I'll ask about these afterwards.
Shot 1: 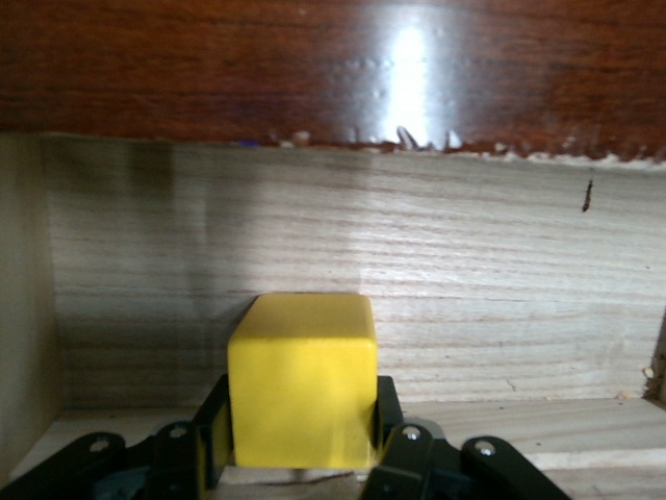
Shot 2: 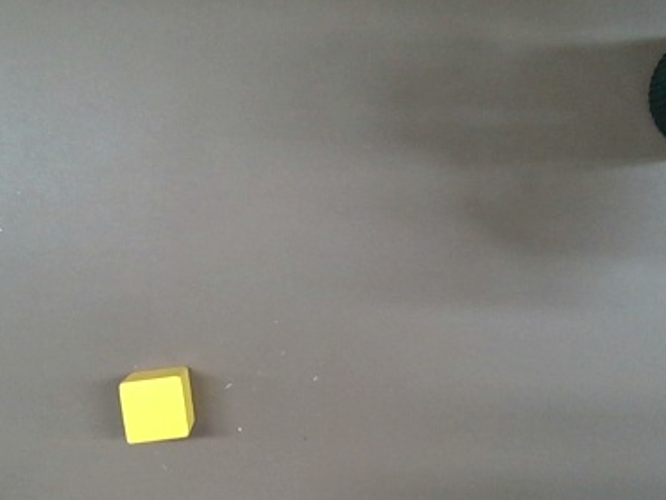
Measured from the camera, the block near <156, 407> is 51.5 centimetres away.
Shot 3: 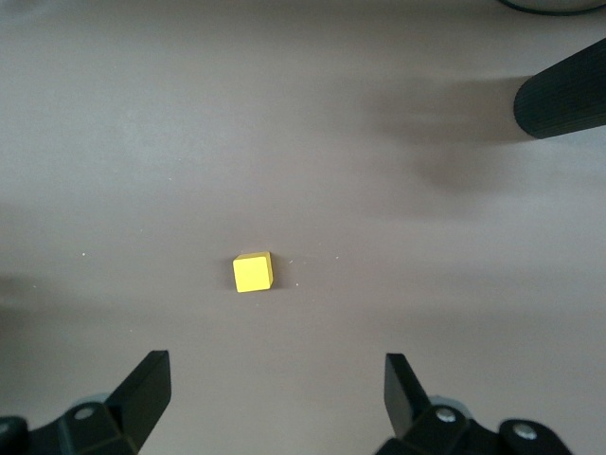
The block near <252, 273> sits 53.6 centimetres from the camera.
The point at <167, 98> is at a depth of 56.4 centimetres.
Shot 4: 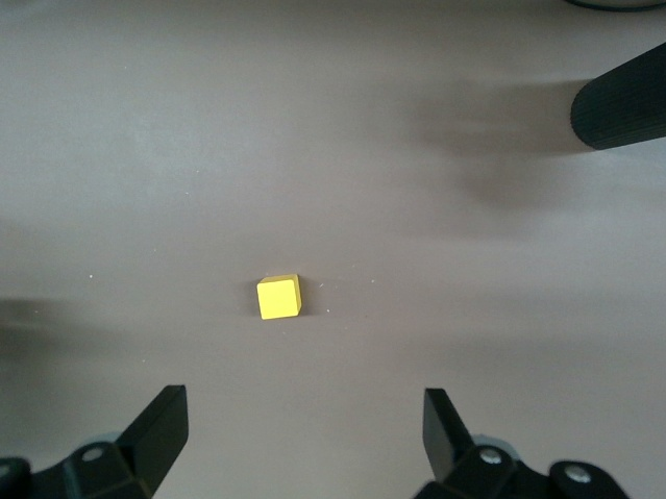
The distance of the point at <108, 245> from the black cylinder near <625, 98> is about 66.9 centimetres.
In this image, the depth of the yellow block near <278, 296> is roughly 53.2 centimetres.
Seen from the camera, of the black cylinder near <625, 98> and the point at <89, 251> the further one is the point at <89, 251>.
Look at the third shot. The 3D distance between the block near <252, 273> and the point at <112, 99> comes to 34.9 centimetres.
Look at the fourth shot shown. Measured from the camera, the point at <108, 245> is 58.6 centimetres away.
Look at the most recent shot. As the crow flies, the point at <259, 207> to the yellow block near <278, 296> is 13.1 centimetres.
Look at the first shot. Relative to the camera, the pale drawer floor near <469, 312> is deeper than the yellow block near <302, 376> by 6.4 centimetres.
